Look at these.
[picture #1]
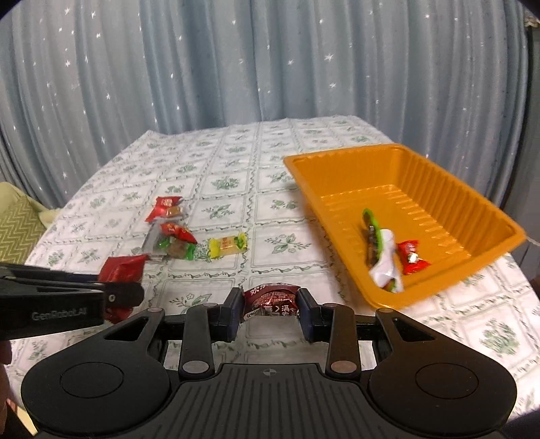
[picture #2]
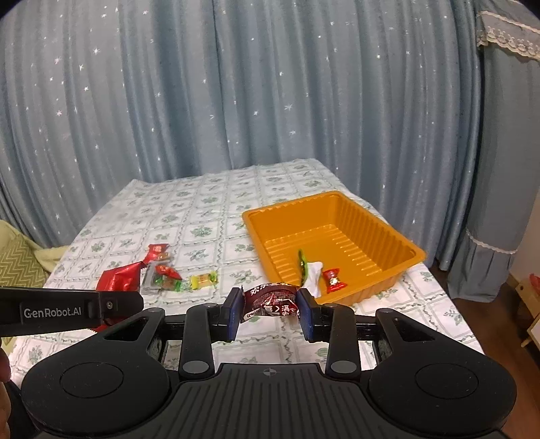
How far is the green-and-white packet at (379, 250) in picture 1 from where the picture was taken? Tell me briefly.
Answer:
Roughly 23.9cm.
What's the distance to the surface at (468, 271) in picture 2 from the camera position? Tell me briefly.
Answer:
Estimated at 105.1cm.
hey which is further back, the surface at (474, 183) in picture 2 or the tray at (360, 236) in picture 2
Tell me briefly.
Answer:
Looks like the surface at (474, 183) in picture 2.
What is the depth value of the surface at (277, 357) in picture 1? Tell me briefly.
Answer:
The surface at (277, 357) in picture 1 sits about 19.4cm away.
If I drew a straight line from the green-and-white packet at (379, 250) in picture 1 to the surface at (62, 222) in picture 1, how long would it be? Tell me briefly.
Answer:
The distance is about 60.7cm.
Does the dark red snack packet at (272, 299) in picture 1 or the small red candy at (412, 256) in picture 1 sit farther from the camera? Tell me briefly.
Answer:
The small red candy lies farther out.
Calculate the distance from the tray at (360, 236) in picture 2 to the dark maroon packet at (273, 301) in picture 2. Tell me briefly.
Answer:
Estimated: 35.9cm.
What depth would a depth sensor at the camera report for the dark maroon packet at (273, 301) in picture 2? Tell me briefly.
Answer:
Somewhere near 13.1cm.
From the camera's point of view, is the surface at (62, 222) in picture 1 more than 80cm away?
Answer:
No
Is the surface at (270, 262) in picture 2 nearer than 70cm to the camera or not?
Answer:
Yes
